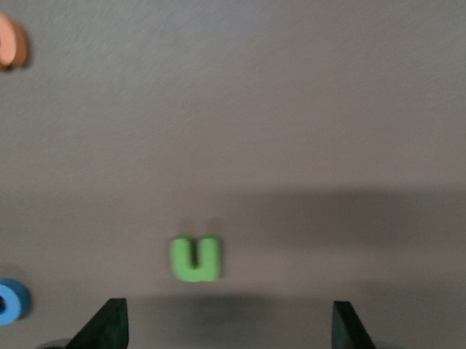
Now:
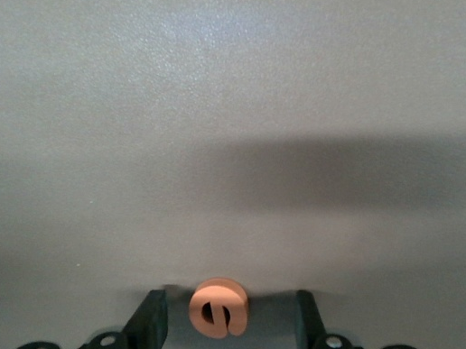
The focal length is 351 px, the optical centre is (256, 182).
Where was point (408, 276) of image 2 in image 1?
[163, 17]
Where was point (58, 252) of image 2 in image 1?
out of view
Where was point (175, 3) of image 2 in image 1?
out of view
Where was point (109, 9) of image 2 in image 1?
out of view
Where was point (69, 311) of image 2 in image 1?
out of view
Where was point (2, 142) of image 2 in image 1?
out of view
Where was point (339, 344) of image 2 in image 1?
on the gripper
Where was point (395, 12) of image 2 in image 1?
out of view
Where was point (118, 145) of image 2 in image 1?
out of view
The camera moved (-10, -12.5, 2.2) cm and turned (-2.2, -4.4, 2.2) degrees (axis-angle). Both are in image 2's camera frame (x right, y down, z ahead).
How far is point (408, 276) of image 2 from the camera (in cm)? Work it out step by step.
In image 1: (163, 17)
Lens distortion: small
Corrected for the turn = (163, 17) rotated by (2.2, 4.4, -2.2) degrees = (183, 7)
Shift in y = 7 − 276 = -269 px
Pixels from centre = 7 − 182 = -175 px
Depth = (focal length × move down − pixels from centre × move ahead) ÷ shift = (351 × (-12.5) − (-175) × 2.2) ÷ (-269) = (-4387.5 − (-385)) ÷ (-269) = -4002.5 ÷ (-269) = 14.9 cm
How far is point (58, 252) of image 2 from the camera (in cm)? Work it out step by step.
In image 1: out of view, so can't triangulate
Depth by eye ≈ 15.9 cm
